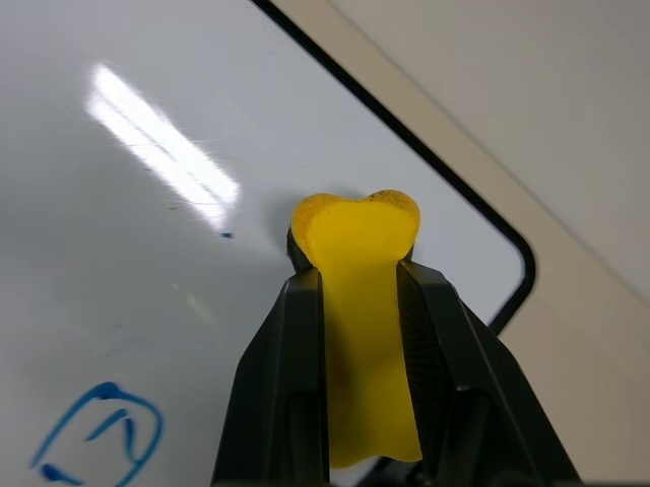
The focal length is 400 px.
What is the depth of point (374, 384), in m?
0.095
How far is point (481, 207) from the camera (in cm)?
14.7
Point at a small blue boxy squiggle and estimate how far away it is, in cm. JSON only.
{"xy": [96, 432], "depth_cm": 11.7}
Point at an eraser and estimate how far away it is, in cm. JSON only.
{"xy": [355, 304], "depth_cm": 10.0}
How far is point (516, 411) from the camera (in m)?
0.061
